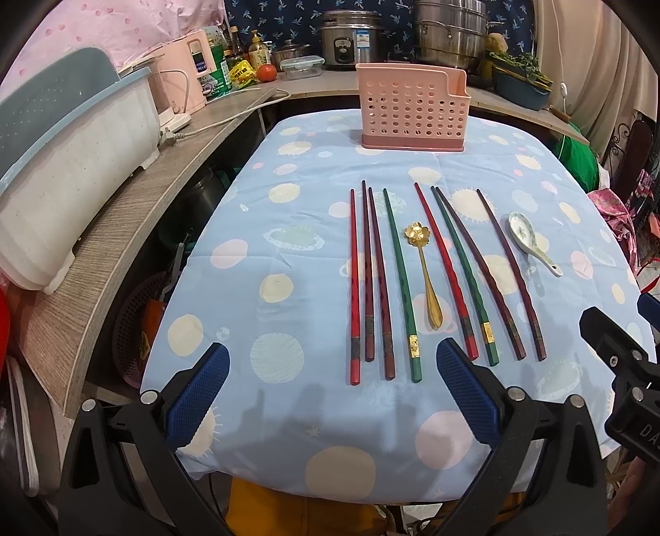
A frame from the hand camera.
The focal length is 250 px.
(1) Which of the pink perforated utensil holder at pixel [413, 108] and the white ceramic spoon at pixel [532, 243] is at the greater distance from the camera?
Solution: pink perforated utensil holder
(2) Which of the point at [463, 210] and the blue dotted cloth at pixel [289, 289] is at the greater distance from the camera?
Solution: point at [463, 210]
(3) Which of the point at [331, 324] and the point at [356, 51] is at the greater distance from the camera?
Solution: point at [356, 51]
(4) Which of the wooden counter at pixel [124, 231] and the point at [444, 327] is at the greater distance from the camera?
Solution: wooden counter at pixel [124, 231]
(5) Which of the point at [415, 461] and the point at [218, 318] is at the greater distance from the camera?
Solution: point at [218, 318]
